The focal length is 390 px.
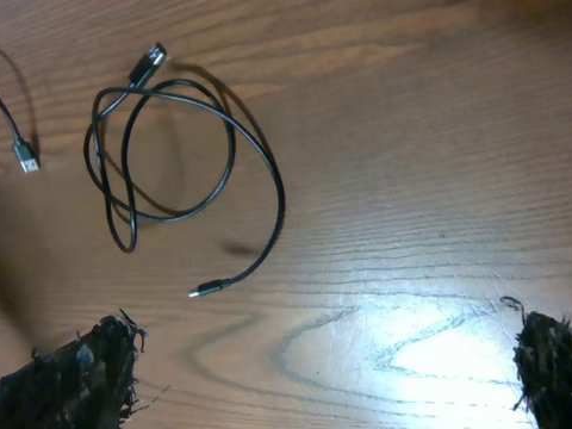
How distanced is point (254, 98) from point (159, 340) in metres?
0.25

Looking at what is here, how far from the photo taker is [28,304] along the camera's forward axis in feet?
1.53

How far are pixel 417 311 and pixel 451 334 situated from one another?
0.03 m

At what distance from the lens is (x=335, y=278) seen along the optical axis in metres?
0.30

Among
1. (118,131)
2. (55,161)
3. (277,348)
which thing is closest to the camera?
(277,348)

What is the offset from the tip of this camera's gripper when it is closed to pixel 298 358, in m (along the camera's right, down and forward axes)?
(0.004, 0.088, 0.236)

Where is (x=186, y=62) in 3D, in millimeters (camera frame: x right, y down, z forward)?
(-82, -127, 328)

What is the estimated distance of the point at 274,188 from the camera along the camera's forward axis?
1.029 feet

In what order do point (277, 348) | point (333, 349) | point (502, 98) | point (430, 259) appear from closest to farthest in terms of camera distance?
point (502, 98), point (430, 259), point (333, 349), point (277, 348)

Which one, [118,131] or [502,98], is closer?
[502,98]

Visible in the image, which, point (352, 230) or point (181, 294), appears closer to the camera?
point (352, 230)

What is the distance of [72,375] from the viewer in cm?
7.7

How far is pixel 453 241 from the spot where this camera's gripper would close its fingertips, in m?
0.20

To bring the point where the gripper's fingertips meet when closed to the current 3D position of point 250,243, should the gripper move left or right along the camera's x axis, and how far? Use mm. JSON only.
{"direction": "left", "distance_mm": 36}

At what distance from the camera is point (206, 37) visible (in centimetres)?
31.7

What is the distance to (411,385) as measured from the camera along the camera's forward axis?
0.960 ft

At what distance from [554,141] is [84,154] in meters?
0.39

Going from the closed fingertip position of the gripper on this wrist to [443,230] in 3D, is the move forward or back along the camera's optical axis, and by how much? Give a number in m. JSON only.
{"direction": "forward", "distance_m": 0.170}

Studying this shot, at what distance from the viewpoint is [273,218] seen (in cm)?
31.9

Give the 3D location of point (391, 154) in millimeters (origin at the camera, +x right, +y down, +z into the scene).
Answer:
(76, -43, 271)

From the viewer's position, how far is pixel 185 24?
323 mm

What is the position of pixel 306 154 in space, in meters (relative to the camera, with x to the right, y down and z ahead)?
(0.017, -0.046, 0.298)

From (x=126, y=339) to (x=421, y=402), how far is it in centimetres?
26.8

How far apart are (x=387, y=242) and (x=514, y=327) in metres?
0.10

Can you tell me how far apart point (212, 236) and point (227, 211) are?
0.03 m

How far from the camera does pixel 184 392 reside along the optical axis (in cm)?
39.2

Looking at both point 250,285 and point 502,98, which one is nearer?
point 502,98
